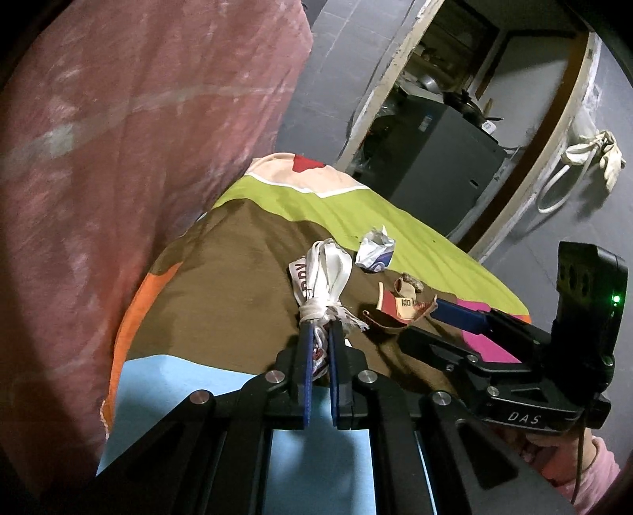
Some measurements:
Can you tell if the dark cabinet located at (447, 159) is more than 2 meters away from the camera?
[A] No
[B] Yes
[A] No
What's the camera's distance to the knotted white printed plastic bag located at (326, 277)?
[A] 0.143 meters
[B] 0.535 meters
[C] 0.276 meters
[A] 0.143 meters
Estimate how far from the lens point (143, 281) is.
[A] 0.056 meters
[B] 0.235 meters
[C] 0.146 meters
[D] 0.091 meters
[C] 0.146 meters
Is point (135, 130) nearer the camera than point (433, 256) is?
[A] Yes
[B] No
[A] Yes
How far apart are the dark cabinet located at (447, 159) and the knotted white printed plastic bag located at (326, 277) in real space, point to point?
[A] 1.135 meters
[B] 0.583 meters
[A] 1.135 meters
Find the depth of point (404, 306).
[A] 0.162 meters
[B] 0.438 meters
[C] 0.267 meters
[A] 0.162 meters
